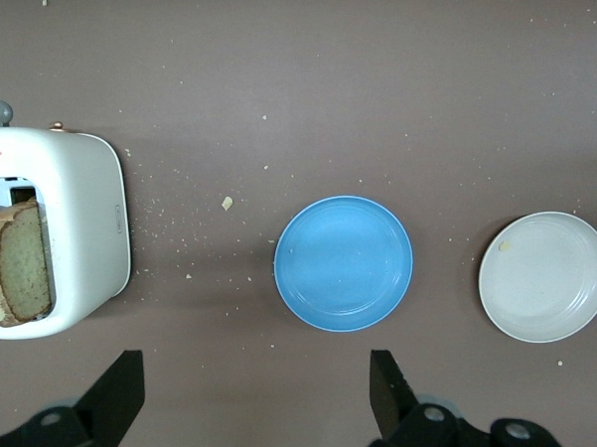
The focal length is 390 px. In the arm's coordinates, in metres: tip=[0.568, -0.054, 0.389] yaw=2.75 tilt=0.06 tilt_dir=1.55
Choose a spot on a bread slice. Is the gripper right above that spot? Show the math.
Bread slice: at (11, 272)
Going straight down, the gripper lands at: (269, 217)
Offset right in the picture ≈ -0.226 m
Offset up in the picture ≈ -0.010 m
Picture right, in the arm's axes = (cos(yaw), sin(yaw)) = (cos(2.75), sin(2.75)) = (-0.924, 0.382)
Picture up, in the arm's axes = (-sin(yaw), cos(yaw)) = (-0.382, -0.924)
Move = offset right × picture right + offset up × picture up = -0.226 × (-0.924, 0.382) + (-0.010) × (-0.382, -0.924) = (0.213, -0.077) m
Target = tip + move = (0.568, -0.054) + (0.213, -0.077) = (0.781, -0.131) m
Length of the move = √(0.213² + (-0.077)²) = 0.226 m
Lined up (within 0.02 m)? 0.226 ≥ 0.02, so no
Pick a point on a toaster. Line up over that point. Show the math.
Toaster: at (59, 166)
Going straight down, the gripper lands at: (269, 217)
Offset right in the picture ≈ -0.210 m
Offset up in the picture ≈ 0.082 m
Picture right, in the arm's axes = (cos(yaw), sin(yaw)) = (cos(2.75), sin(2.75)) = (-0.924, 0.382)
Picture up, in the arm's axes = (-sin(yaw), cos(yaw)) = (-0.382, -0.924)
Move = offset right × picture right + offset up × picture up = -0.210 × (-0.924, 0.382) + 0.082 × (-0.382, -0.924) = (0.163, -0.156) m
Target = tip + move = (0.568, -0.054) + (0.163, -0.156) = (0.731, -0.210) m
Length of the move = √(0.163² + (-0.156)²) = 0.226 m
Lined up before moving (within 0.02 m)? 0.226 ≥ 0.02, so no
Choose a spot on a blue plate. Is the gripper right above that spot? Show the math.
Blue plate: at (344, 262)
Going straight down, the gripper lands at: (269, 217)
Offset right in the picture ≈ 0.108 m
Offset up in the picture ≈ -0.069 m
Picture right, in the arm's axes = (cos(yaw), sin(yaw)) = (cos(2.75), sin(2.75)) = (-0.924, 0.382)
Picture up, in the arm's axes = (-sin(yaw), cos(yaw)) = (-0.382, -0.924)
Move = offset right × picture right + offset up × picture up = 0.108 × (-0.924, 0.382) + (-0.069) × (-0.382, -0.924) = (-0.073, 0.105) m
Target = tip + move = (0.568, -0.054) + (-0.073, 0.105) = (0.495, 0.051) m
Length of the move = √((-0.073)² + 0.105²) = 0.128 m
Lined up (within 0.02 m)? 0.128 ≥ 0.02, so no
